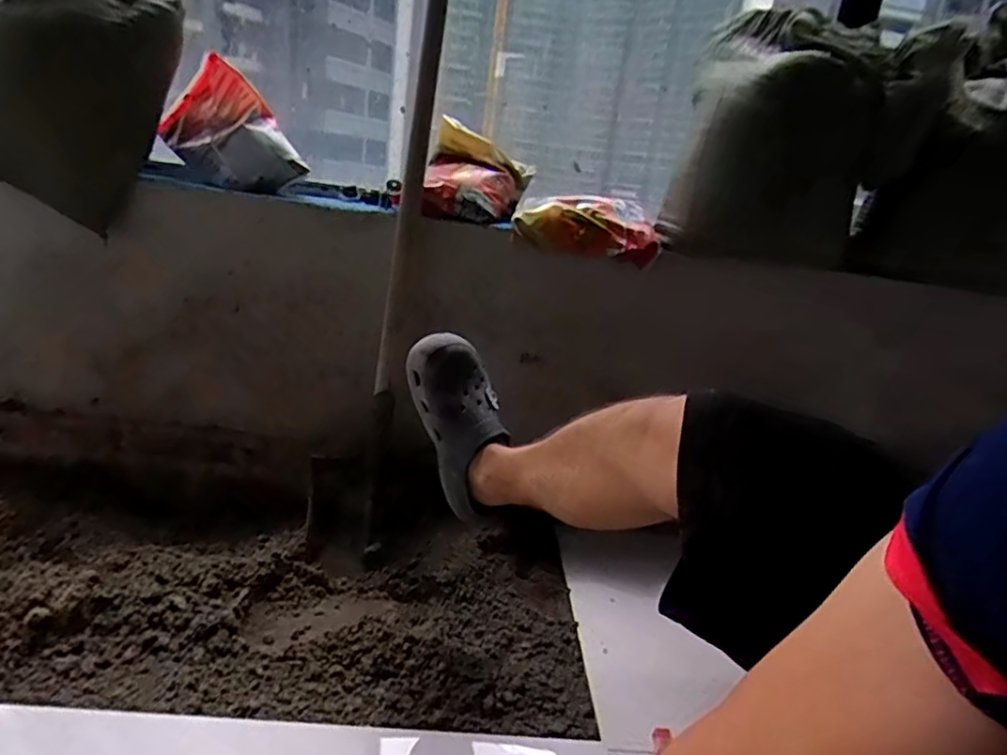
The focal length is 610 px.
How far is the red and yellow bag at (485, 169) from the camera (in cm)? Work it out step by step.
Edge pixels: (428, 160), (515, 208)
Real span ~ 17.7 cm
Apparent span = sqrt((515 - 428)**2 + (208 - 160)**2) = 99 px
Distance = focal length * real span / apparent span = 610 * 17.7 / 99 = 109.1 cm
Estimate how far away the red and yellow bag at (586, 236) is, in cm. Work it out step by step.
Edge pixels: (514, 213), (661, 243)
Real span ~ 26.7 cm
Apparent span = sqrt((661 - 514)**2 + (243 - 213)**2) = 150 px
Distance = focal length * real span / apparent span = 610 * 26.7 / 150 = 108.6 cm
